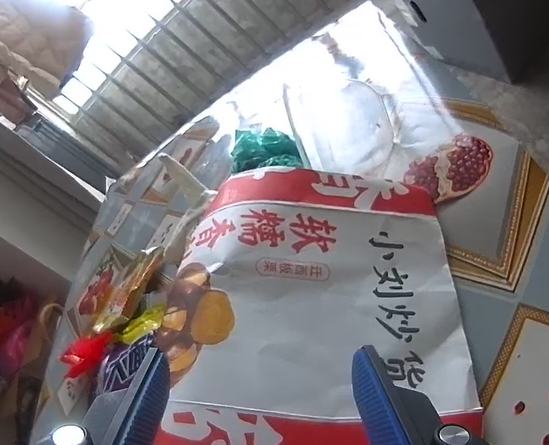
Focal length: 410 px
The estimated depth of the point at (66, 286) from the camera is 125 cm.
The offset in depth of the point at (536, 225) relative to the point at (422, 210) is -4 cm.
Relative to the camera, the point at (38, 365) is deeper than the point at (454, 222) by 87 cm.
